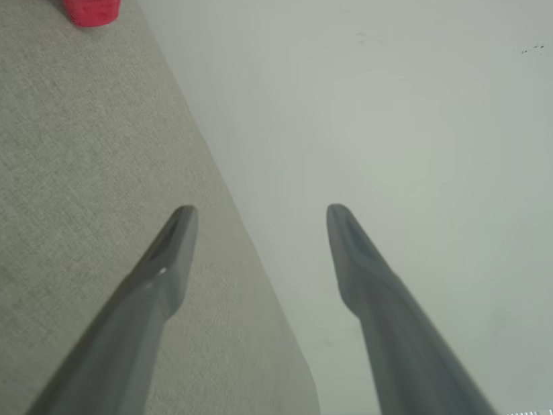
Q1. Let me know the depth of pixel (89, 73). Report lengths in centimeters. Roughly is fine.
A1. It's 24 cm away.

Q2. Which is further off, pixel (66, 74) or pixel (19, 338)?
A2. My answer is pixel (66, 74).

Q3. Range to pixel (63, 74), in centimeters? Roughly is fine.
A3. Estimated at 21 cm.

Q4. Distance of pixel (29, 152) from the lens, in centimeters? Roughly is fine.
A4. The depth is 18 cm.

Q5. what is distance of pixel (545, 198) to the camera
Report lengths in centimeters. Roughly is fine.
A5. It's 66 cm away.

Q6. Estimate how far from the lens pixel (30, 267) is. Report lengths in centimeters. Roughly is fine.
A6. The depth is 17 cm.

